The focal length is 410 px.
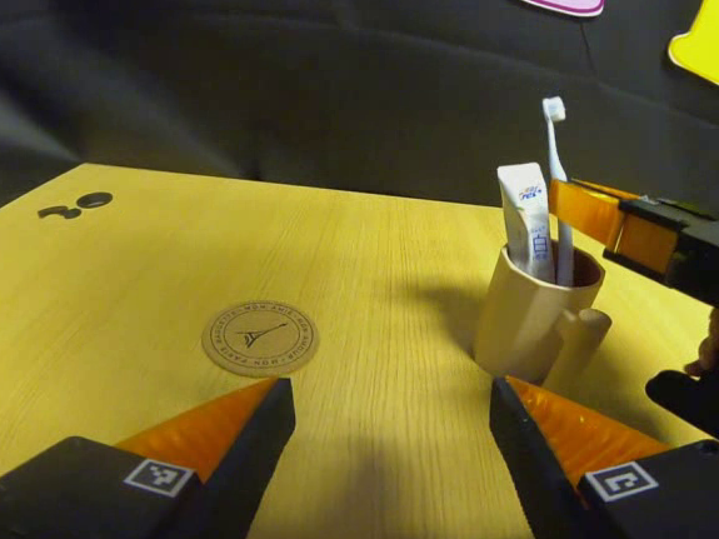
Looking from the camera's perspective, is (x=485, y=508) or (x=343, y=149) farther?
(x=343, y=149)

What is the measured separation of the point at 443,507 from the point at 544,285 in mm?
168

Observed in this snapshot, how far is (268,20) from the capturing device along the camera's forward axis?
399mm

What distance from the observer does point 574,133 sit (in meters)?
0.472

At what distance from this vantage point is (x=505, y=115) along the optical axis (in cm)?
47.3

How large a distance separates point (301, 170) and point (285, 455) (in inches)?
18.36

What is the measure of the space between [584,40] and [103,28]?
0.681 m

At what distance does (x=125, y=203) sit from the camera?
479 mm

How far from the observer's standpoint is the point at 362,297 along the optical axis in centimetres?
37.5

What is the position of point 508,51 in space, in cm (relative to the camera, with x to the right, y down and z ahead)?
(18.4, -30.6, 40.6)

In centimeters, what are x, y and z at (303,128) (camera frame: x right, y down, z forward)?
(-8.2, -22.0, 52.1)

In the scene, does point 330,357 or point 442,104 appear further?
point 442,104

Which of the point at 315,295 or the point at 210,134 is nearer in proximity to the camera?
the point at 315,295

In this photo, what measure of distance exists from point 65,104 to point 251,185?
1.248ft

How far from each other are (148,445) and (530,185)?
10.16 inches

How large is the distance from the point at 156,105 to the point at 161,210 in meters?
0.192

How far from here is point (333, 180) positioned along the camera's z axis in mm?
586

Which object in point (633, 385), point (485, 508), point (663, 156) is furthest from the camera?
point (663, 156)

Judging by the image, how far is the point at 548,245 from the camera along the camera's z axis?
24.8 centimetres

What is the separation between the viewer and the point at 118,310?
0.305 m

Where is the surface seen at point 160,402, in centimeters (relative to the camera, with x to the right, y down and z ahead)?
(-13.5, 10.7, 23.6)

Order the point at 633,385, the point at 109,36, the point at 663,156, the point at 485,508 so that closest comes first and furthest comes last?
the point at 485,508 < the point at 633,385 < the point at 109,36 < the point at 663,156

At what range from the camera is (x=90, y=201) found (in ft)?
1.526
